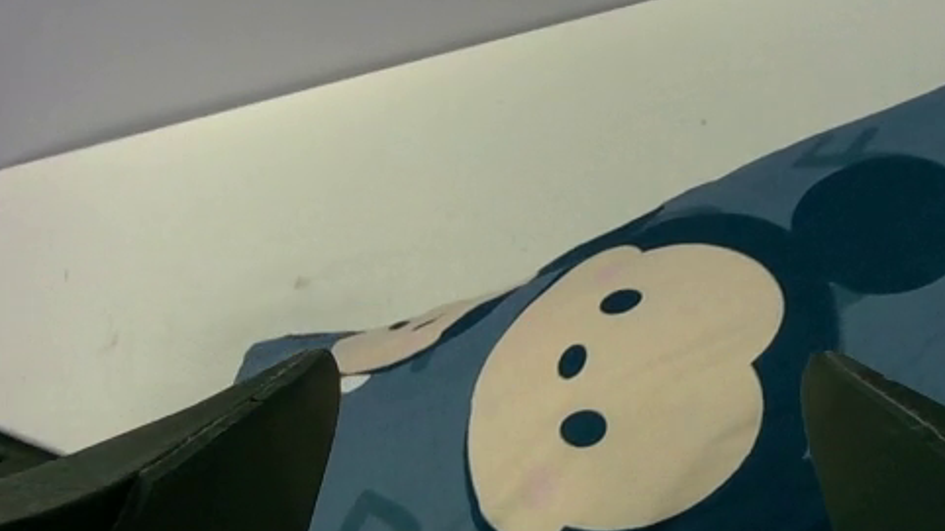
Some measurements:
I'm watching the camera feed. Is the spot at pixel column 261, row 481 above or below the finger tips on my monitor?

In the image, the spot at pixel column 261, row 481 is below the finger tips.

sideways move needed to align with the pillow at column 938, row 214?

The lateral shift required before the jaws line up with the pillow is 147 mm right.

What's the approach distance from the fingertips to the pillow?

For the fingertips to be even with the pillow, the arm must advance 125 mm.

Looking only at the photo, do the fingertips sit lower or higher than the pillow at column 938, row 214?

The fingertips are lower in the photo.

